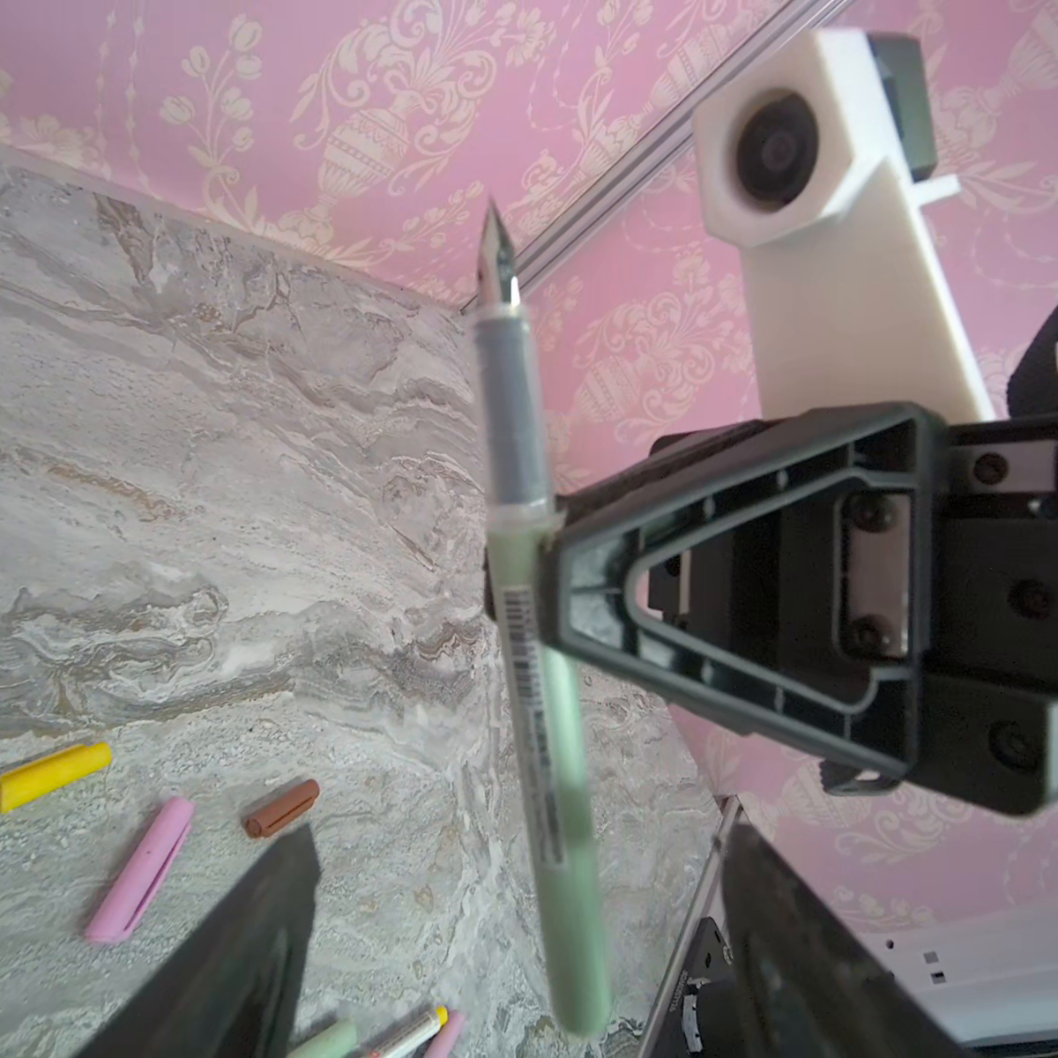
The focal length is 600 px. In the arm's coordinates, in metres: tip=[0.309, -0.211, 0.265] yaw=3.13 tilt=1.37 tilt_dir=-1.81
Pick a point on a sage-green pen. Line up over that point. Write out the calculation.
Sage-green pen: at (523, 490)
Going straight down, the gripper lands at: (515, 862)
Offset right in the picture ≈ -0.031 m
Offset up in the picture ≈ 0.034 m
Picture right, in the arm's axes = (cos(yaw), sin(yaw)) = (cos(3.13), sin(3.13)) = (-1.000, 0.012)
Picture up, in the arm's axes = (-sin(yaw), cos(yaw)) = (-0.012, -1.000)
Move = offset right · picture right + offset up · picture up = -0.031 · (-1.000, 0.012) + 0.034 · (-0.012, -1.000) = (0.031, -0.034) m
Target = tip + move = (0.309, -0.211) + (0.031, -0.034) = (0.340, -0.245) m
Distance to move = √(0.031² + (-0.034)²) = 0.046 m
Lined up already (within 0.02 m)? 0.046 ≥ 0.02, so no
